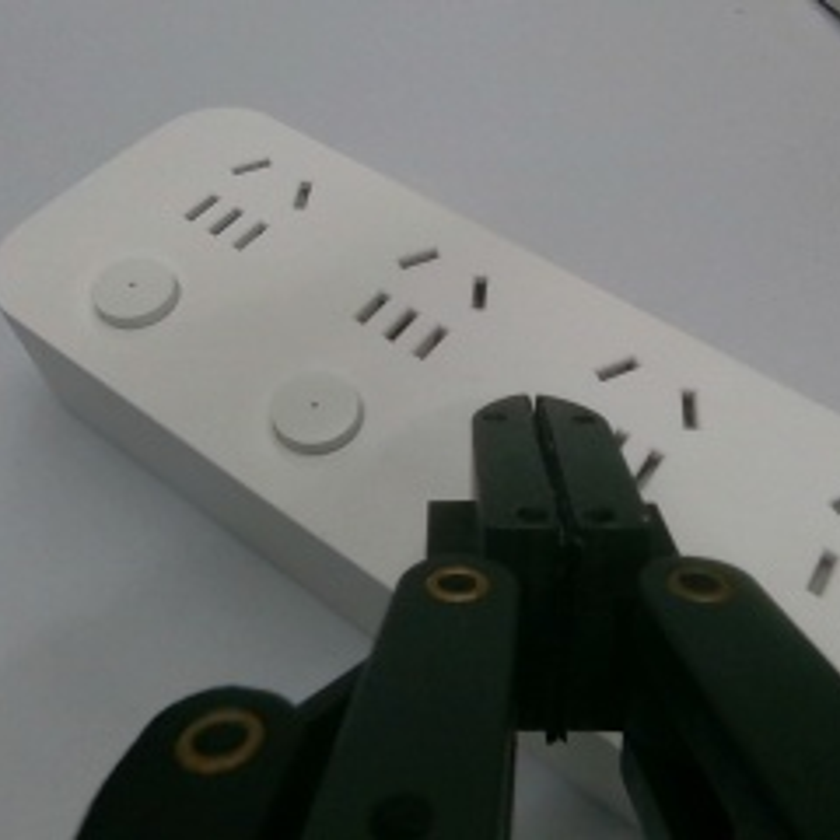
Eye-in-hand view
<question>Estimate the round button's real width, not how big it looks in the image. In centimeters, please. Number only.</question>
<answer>1.4</answer>
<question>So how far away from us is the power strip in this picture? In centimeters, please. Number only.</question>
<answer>13.0</answer>
